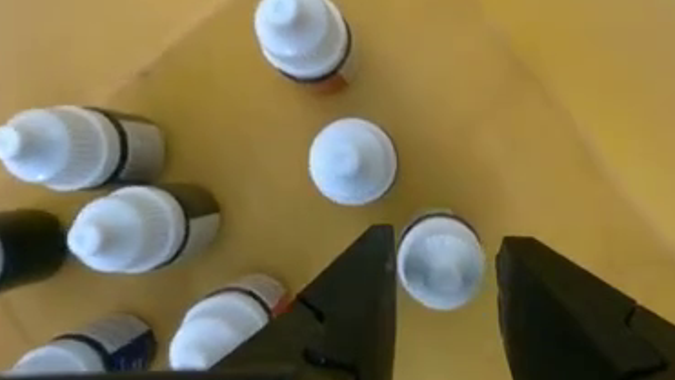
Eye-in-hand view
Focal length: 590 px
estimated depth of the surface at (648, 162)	14.3cm
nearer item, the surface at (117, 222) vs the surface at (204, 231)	The surface at (117, 222)
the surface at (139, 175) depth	14.6cm
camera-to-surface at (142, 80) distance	15.8cm
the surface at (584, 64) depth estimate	14.4cm
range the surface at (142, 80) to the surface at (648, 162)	13.3cm
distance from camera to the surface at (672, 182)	14.2cm
